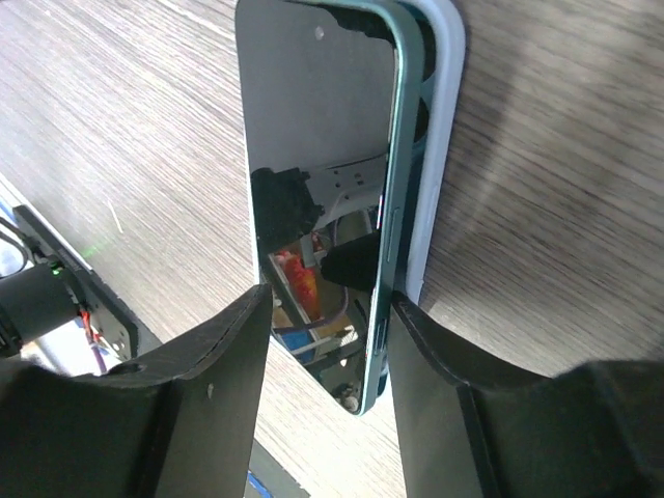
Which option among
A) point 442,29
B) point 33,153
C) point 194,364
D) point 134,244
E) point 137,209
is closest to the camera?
point 194,364

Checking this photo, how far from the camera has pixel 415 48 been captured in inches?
3.80

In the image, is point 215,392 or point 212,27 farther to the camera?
point 212,27

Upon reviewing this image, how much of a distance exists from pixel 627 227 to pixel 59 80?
301 mm

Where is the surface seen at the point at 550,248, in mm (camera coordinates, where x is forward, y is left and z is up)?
(112, -60, 0)

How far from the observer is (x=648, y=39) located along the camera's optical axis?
0.270ft

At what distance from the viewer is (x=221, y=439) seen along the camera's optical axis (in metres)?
0.085

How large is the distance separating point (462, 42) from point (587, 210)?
0.053 meters

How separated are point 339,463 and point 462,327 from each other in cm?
14.5

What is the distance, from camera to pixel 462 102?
0.360 ft

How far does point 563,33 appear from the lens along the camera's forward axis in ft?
0.296

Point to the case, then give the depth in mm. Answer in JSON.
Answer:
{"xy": [444, 113], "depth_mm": 107}

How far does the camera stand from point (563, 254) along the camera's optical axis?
111 millimetres

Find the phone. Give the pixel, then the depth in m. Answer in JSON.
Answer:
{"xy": [322, 156], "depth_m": 0.125}

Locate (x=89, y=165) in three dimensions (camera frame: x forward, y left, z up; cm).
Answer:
(27.5, 16.7, 5.7)

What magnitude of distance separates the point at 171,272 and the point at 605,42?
252mm

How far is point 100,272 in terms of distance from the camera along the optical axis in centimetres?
35.9

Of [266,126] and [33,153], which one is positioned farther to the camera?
[33,153]

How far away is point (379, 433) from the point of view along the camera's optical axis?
0.201 m
